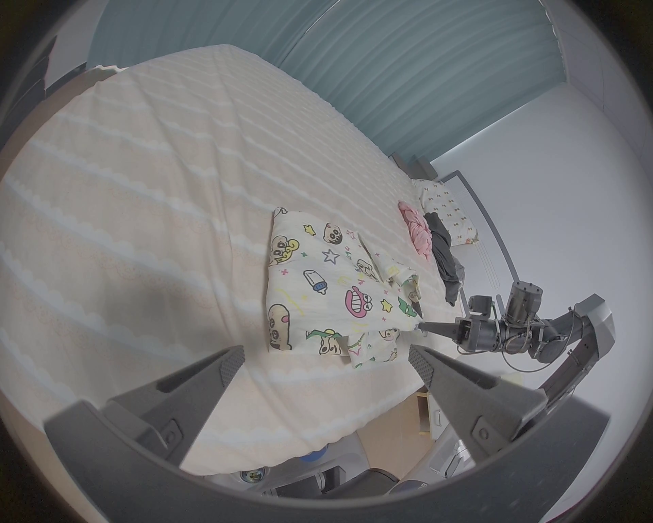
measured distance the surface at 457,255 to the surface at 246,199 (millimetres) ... 1545
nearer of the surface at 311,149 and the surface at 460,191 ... surface at 311,149
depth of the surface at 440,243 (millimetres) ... 894
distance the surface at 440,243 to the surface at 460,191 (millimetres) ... 872
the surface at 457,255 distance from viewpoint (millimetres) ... 1229
